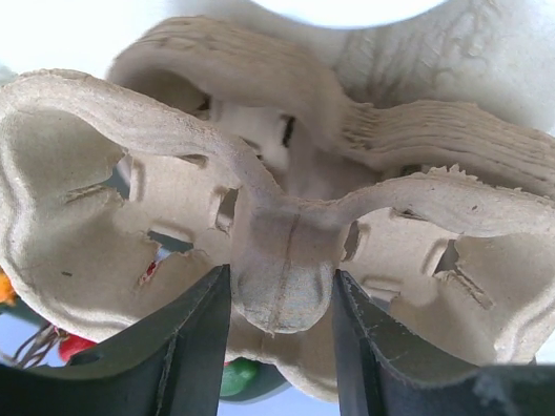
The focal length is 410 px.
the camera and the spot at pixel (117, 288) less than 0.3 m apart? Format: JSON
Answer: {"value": true}
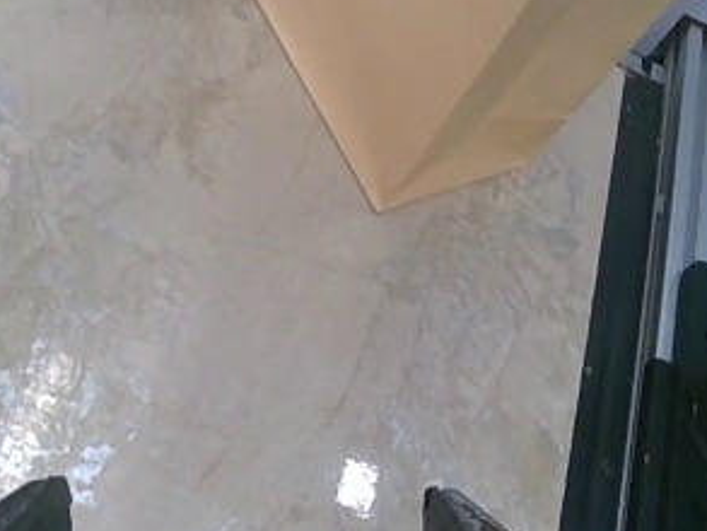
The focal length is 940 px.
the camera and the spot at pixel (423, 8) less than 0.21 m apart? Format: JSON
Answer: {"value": false}
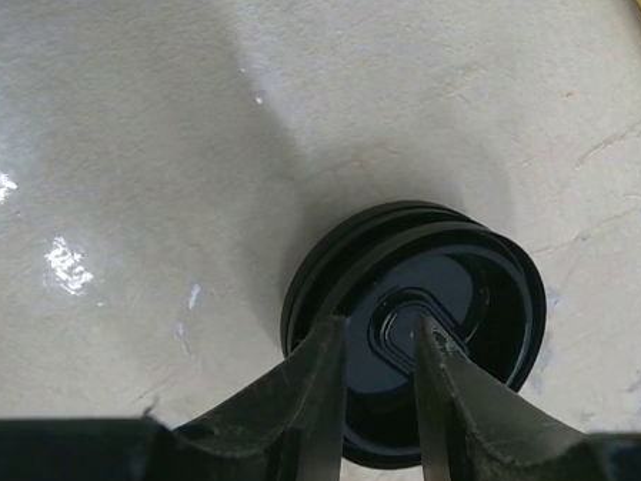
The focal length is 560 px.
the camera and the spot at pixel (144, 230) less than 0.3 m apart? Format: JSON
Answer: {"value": true}
